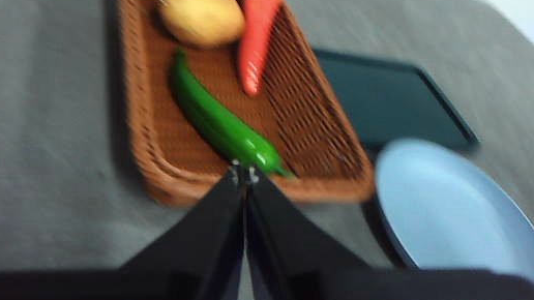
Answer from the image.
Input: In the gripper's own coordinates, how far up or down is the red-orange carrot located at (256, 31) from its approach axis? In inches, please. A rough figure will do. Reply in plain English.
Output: The up/down move of the end effector in its own frame that lines it up with the red-orange carrot located at (256, 31) is 2 in down.
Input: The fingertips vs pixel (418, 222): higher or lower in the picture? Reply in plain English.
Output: The fingertips are higher in the picture.
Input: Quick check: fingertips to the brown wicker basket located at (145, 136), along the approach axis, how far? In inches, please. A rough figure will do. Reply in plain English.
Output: The remaining forward travel before the fingers are even with the brown wicker basket located at (145, 136) is 6 in.
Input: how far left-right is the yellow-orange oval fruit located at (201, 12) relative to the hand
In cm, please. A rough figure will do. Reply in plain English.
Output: I need to move sideways to line up with the yellow-orange oval fruit located at (201, 12), and the move is 4 cm to the left.
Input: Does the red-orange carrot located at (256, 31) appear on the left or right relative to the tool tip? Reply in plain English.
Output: To line up with the red-orange carrot located at (256, 31), the gripper must shift right.
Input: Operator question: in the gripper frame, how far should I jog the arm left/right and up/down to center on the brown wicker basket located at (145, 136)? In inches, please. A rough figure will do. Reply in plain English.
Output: Aligning the claw with the brown wicker basket located at (145, 136) in gripper coordinates takes 3 in to the left and 3 in down.
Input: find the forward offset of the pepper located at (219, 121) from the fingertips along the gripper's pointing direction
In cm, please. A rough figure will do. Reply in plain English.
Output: The forward offset of the pepper located at (219, 121) from the gripper's fingertips along the gripper's pointing direction is 23 cm.
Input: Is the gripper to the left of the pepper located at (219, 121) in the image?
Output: nope
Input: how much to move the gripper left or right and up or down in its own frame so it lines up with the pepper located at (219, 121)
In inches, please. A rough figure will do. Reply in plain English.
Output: Aligning the claw with the pepper located at (219, 121) in the gripper frame takes 1 in to the left and 4 in down.
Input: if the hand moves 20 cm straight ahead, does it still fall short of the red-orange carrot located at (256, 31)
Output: yep
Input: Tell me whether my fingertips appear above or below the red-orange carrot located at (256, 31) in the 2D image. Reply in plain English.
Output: In the 2D image, the fingertips are below the red-orange carrot located at (256, 31).
